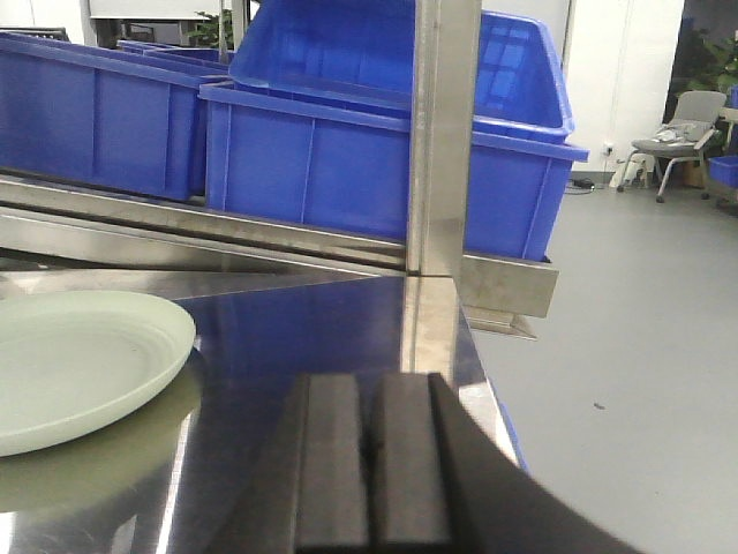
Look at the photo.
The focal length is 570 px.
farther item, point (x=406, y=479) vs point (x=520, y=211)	Point (x=520, y=211)
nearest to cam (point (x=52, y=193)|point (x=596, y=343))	Point (x=52, y=193)
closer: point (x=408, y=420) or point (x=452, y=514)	Point (x=452, y=514)
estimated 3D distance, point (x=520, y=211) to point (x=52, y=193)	23.1 inches
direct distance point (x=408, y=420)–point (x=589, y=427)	72.0 inches
